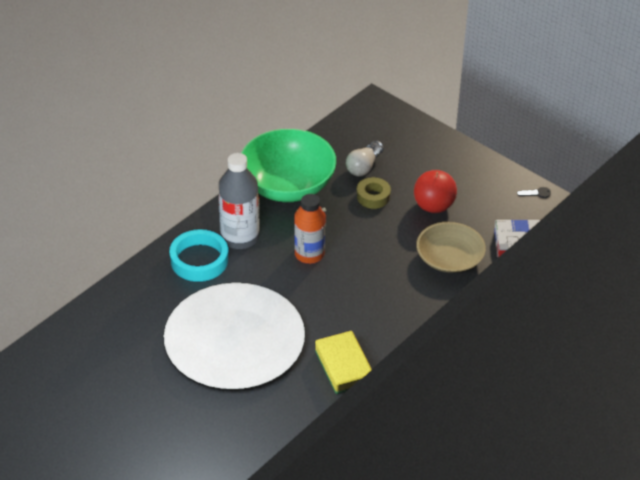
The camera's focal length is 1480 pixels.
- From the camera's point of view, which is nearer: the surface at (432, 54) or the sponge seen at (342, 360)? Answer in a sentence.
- I'd say the sponge seen at (342, 360).
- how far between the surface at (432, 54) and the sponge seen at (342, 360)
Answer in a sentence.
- I get 2.17 meters.
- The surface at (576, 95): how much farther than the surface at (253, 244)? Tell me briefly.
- By about 0.41 meters.
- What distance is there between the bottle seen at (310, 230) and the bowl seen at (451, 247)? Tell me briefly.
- Roughly 0.25 meters in a straight line.
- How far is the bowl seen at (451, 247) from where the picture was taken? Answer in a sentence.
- The bowl seen at (451, 247) sits about 2.47 meters away.
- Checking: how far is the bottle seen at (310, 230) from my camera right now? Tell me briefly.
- About 2.40 meters.
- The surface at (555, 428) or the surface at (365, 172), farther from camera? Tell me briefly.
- The surface at (365, 172).
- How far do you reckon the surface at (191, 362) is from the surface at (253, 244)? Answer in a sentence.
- My estimate is 0.28 meters.
